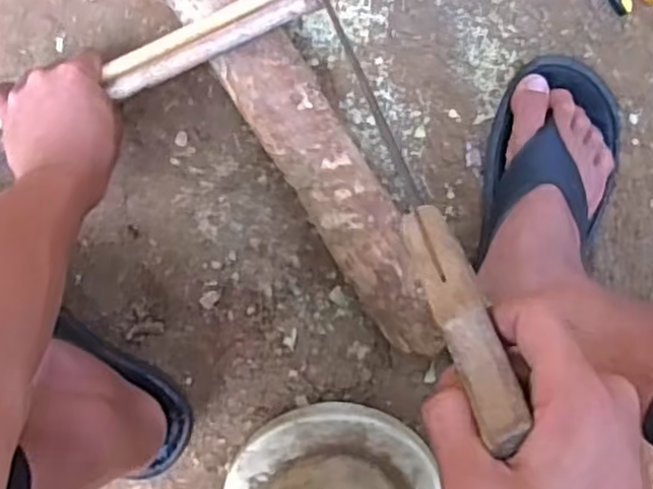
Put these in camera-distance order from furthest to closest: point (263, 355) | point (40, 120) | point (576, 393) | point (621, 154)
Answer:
point (263, 355) > point (621, 154) > point (40, 120) > point (576, 393)

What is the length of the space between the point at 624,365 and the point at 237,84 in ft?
1.158

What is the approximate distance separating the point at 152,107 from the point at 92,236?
0.414 feet

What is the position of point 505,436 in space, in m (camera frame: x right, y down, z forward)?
(0.066, 0.070, 0.272)

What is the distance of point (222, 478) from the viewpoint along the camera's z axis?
71.7 centimetres

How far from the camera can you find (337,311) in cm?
67.4

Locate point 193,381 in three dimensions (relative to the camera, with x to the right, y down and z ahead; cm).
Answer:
(-11.7, 12.2, 70.2)

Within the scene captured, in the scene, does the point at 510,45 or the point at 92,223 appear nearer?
the point at 510,45

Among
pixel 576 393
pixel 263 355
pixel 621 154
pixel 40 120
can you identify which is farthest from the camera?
pixel 263 355

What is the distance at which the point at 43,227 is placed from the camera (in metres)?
0.420

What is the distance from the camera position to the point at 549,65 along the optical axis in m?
0.589

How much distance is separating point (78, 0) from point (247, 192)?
216 millimetres

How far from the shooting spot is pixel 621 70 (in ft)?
1.994

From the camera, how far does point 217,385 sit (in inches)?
27.57

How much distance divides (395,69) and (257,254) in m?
0.206

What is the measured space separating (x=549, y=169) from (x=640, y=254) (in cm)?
16.1

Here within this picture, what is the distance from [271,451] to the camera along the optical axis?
679 millimetres

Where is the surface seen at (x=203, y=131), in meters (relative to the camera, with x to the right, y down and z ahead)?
(-0.106, -0.101, 0.651)

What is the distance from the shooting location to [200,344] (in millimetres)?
697

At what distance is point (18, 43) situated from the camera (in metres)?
0.655

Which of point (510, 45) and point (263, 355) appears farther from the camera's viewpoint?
point (263, 355)

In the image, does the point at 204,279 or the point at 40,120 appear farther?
the point at 204,279

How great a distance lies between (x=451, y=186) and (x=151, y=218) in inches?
10.57
